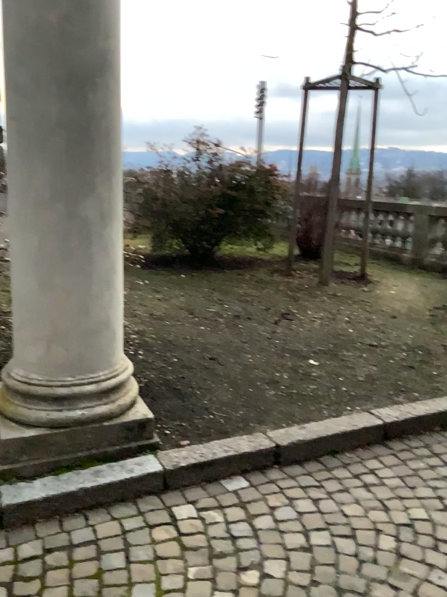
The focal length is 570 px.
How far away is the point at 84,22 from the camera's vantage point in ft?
7.73

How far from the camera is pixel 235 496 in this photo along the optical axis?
2602 mm

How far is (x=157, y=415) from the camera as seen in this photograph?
3.13m

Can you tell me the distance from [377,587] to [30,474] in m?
1.50

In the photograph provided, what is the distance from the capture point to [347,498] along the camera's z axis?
262 centimetres

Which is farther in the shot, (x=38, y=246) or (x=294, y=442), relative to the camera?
(x=294, y=442)

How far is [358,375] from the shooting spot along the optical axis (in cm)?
383

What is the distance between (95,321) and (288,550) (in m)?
1.31

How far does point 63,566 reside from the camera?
2133 mm

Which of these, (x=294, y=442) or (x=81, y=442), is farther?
(x=294, y=442)

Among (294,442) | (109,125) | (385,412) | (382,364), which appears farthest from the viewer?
(382,364)

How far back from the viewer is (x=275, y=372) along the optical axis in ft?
12.4

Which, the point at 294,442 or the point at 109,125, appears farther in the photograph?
the point at 294,442

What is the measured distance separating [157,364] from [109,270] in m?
1.19

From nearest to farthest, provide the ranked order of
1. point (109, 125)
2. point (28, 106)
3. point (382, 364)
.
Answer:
point (28, 106)
point (109, 125)
point (382, 364)

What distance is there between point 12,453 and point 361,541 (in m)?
1.54

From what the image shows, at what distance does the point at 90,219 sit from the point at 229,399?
140cm

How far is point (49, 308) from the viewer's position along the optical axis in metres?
2.59

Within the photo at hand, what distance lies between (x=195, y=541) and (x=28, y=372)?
3.51 feet

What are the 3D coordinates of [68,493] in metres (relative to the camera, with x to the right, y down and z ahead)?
(-0.67, 0.84, 2.48)

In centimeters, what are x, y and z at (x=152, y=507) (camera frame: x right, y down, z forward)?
(-31, 90, 250)

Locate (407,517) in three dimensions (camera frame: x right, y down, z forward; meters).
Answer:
(0.79, 0.94, 2.50)

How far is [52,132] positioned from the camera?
2401 millimetres
